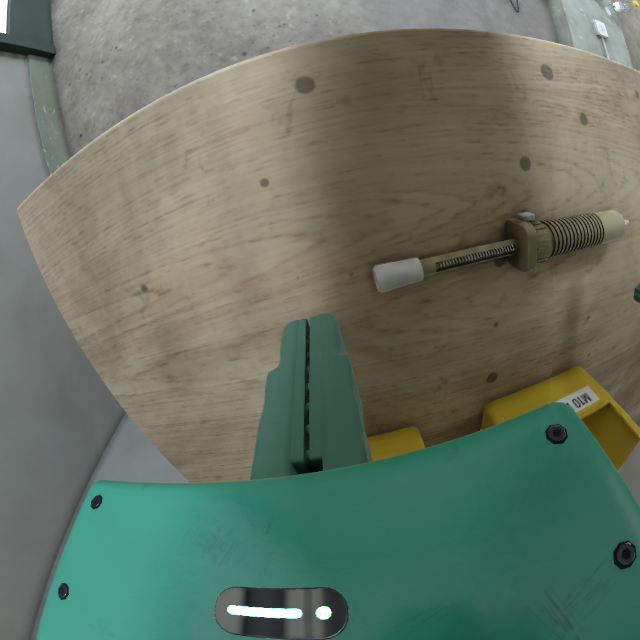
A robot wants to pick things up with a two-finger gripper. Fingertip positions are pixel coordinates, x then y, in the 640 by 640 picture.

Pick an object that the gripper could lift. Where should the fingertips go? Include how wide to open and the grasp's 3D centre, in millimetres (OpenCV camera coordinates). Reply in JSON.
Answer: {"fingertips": [[516, 195], [521, 273]], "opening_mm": 63, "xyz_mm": [150, -62, 182]}

